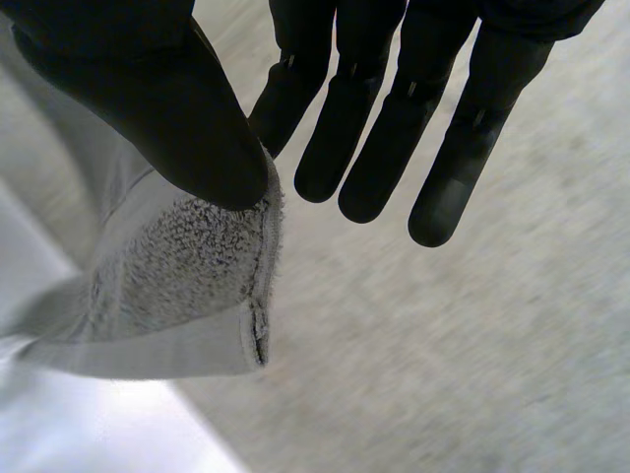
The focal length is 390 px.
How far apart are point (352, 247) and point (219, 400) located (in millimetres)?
301

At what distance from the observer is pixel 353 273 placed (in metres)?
0.516

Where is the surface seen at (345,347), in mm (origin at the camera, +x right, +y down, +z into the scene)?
(46, 155, 528)

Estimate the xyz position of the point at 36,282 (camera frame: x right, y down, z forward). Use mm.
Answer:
(-377, 67, 527)

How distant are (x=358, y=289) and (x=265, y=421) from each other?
0.784ft

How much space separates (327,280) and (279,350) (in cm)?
12.4

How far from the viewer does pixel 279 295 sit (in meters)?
0.540

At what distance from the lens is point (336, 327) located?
0.529 metres

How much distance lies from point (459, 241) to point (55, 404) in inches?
19.90

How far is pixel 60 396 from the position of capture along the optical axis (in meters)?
0.430

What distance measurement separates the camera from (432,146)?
47.4 centimetres

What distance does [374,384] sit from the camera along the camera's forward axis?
1.723 feet

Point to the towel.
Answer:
(178, 285)

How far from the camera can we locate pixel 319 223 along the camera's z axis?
51.8 cm

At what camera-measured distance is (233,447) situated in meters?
0.564
